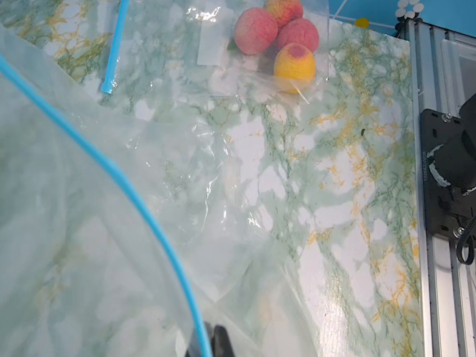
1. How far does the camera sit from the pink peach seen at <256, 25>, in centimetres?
50.0 cm.
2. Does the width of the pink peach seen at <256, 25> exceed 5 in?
No.
